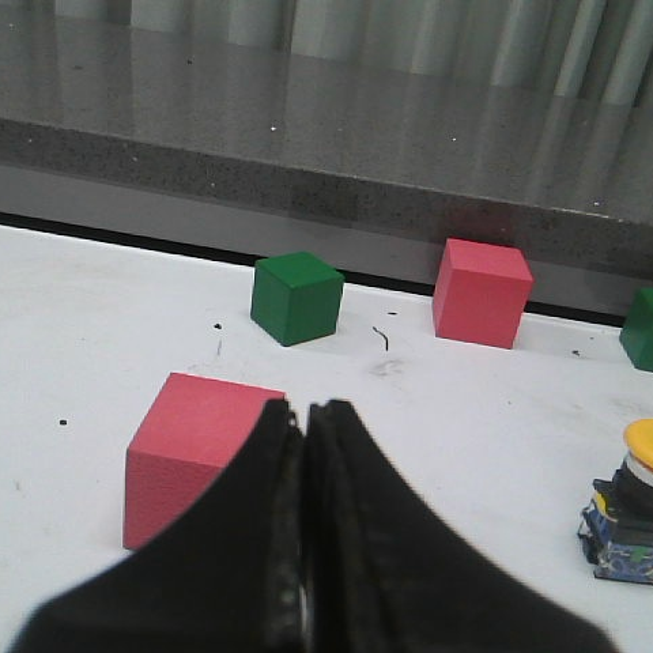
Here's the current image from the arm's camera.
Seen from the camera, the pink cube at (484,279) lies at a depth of 49.3 centimeters.
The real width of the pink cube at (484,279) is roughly 7.1 centimeters.
